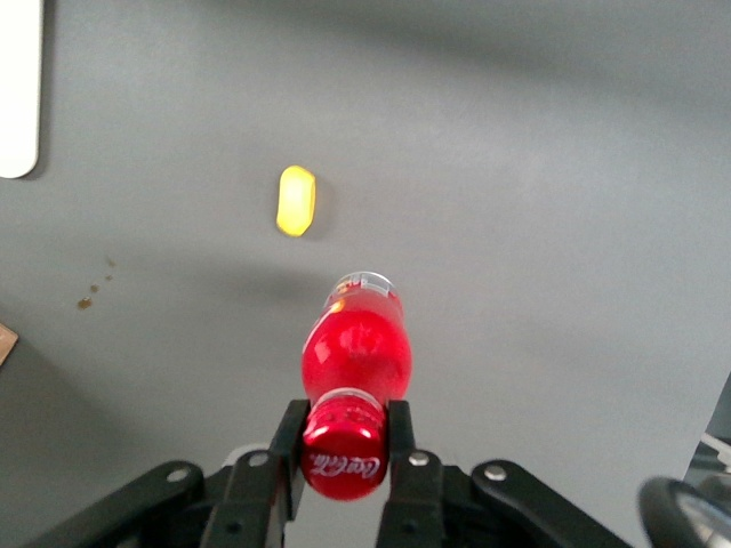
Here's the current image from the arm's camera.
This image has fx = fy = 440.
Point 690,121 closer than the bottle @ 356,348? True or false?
false
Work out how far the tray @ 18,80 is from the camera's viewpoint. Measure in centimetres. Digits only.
52.2
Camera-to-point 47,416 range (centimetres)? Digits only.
62.9
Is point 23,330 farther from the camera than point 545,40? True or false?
true
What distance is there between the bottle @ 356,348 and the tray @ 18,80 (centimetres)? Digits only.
60.1
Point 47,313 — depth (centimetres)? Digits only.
59.3
